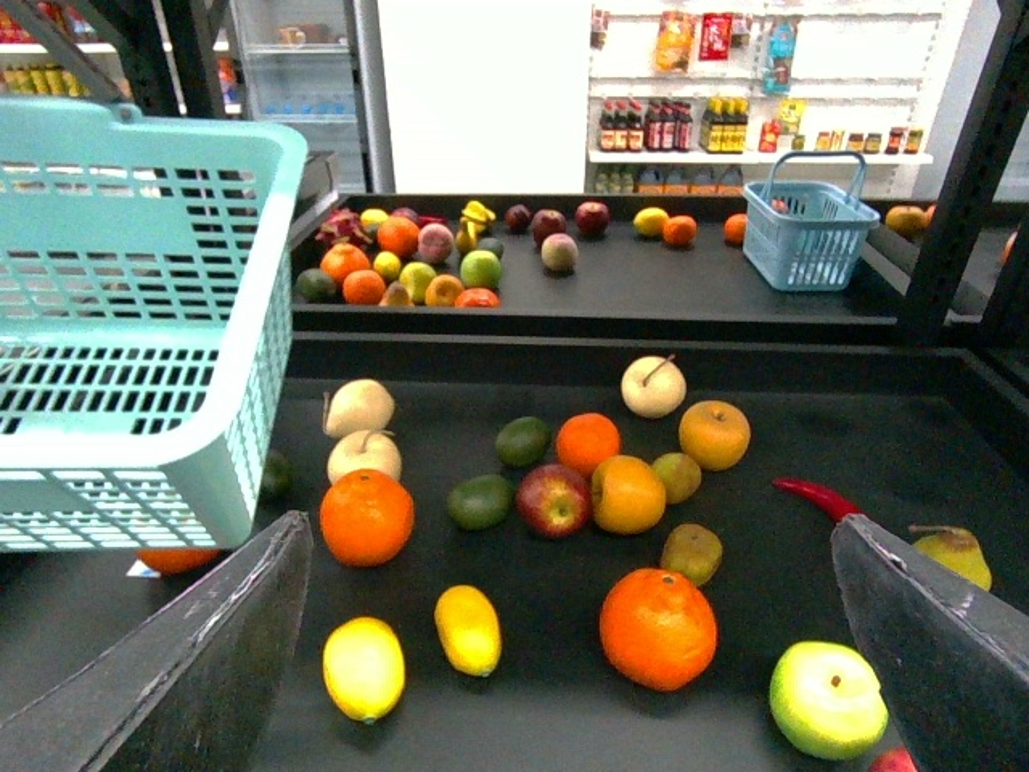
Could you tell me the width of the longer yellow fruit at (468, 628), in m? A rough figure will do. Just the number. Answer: 0.06
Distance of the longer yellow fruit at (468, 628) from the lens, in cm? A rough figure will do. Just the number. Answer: 56
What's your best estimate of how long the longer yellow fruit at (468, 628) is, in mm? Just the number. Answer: 84
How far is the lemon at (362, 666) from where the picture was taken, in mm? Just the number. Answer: 520
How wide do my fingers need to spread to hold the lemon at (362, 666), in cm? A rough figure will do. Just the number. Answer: 7
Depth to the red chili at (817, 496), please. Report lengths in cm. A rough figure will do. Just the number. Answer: 76
